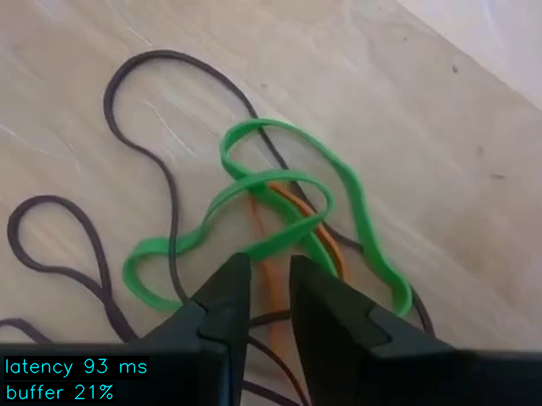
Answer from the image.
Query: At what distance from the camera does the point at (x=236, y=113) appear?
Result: About 12.1 centimeters.
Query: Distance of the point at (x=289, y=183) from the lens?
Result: Maybe 12.0 centimeters.
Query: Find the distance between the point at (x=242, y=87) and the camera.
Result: I'd estimate 12.1 centimeters.
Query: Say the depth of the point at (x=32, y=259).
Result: Estimated at 13.0 centimeters.
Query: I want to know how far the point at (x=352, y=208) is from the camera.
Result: 11.8 centimeters from the camera.
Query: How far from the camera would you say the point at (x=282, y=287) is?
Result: It's about 12.1 centimeters away.
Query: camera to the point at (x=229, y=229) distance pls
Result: Somewhere near 12.2 centimeters.
